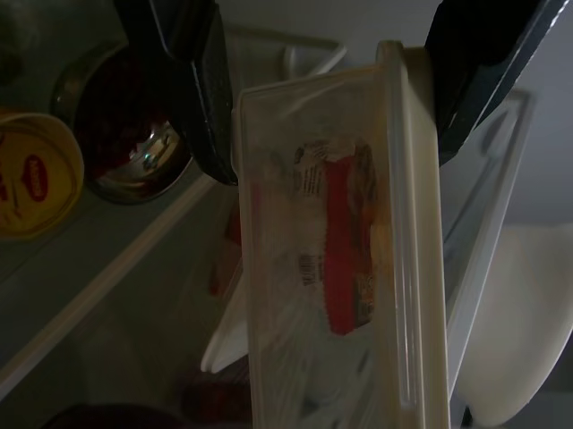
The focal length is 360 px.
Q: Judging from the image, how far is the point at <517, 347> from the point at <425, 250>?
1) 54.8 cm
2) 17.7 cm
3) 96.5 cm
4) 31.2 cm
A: 2)
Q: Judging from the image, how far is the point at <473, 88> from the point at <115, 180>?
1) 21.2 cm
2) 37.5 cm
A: 2)
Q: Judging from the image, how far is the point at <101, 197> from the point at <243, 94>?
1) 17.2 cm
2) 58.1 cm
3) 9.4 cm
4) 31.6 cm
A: 4)
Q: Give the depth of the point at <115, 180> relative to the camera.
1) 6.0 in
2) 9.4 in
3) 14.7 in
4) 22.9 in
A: 3)
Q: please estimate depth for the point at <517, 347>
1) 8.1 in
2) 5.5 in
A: 1)
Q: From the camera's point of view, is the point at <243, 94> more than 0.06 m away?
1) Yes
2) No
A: 1)
